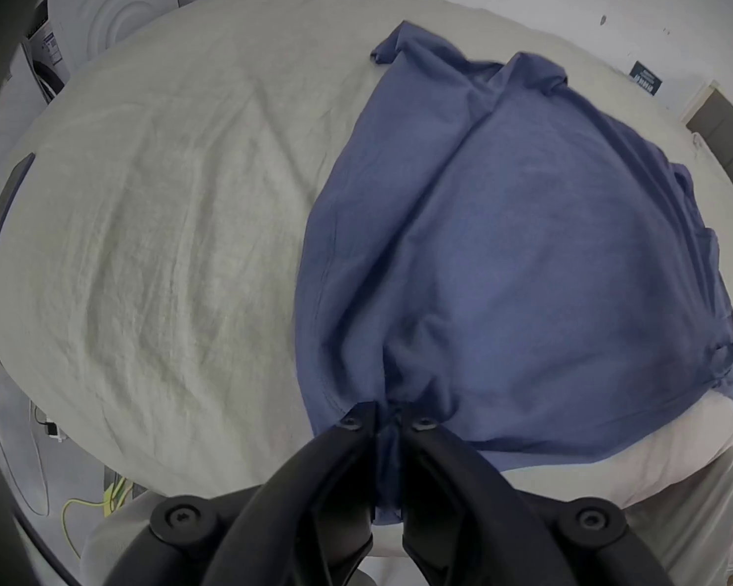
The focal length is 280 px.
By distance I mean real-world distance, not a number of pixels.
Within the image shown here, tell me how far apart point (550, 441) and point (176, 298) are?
23.4cm

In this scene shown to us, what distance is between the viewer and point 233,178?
0.565 ft

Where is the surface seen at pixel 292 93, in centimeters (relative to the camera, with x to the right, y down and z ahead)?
(-7.2, -18.2, 21.0)

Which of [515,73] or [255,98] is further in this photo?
[515,73]

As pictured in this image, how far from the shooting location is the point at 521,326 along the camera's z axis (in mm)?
145

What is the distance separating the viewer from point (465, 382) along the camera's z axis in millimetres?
134

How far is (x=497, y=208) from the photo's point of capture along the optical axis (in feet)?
0.556

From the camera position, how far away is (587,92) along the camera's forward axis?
0.311 m

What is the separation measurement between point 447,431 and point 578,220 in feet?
0.639

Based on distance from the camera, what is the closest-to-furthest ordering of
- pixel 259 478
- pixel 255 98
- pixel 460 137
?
pixel 259 478
pixel 460 137
pixel 255 98

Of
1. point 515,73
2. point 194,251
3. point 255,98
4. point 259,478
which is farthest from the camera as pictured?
point 515,73

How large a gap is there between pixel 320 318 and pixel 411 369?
50 millimetres

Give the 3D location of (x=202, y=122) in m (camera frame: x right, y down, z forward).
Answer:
(-0.150, -0.149, 0.193)

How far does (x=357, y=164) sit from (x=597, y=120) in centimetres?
33.4

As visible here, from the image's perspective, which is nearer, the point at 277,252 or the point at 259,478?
the point at 259,478

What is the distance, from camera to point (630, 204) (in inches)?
7.09

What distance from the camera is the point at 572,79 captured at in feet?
1.068

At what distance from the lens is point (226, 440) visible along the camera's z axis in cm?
12.2

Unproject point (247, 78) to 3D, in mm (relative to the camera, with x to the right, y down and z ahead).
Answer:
(-129, -220, 219)

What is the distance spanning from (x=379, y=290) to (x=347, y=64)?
10.40 inches

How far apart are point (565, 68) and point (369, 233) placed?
0.623m

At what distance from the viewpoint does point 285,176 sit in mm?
175

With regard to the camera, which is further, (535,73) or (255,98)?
(535,73)
